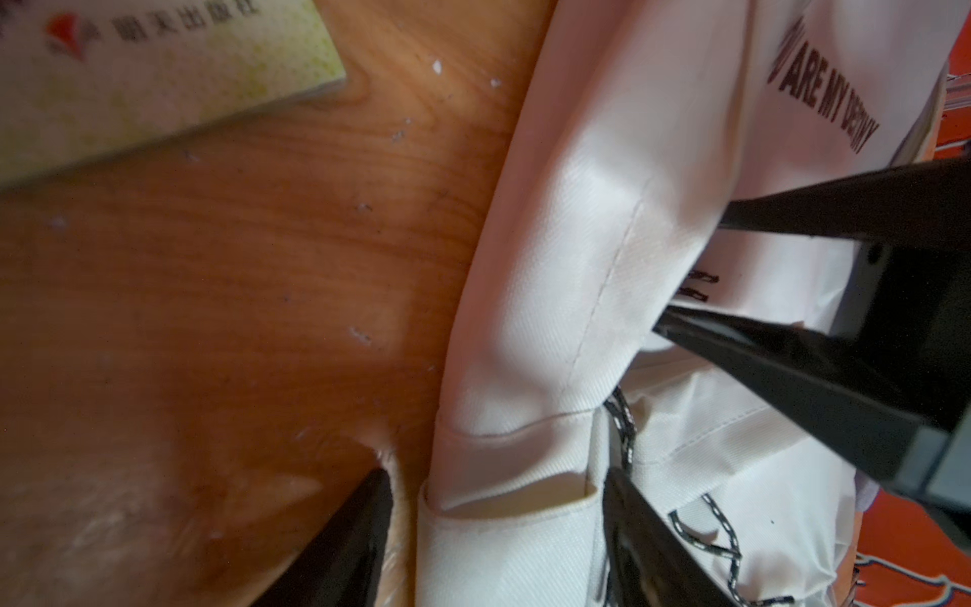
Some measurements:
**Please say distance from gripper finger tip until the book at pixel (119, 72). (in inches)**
4.5

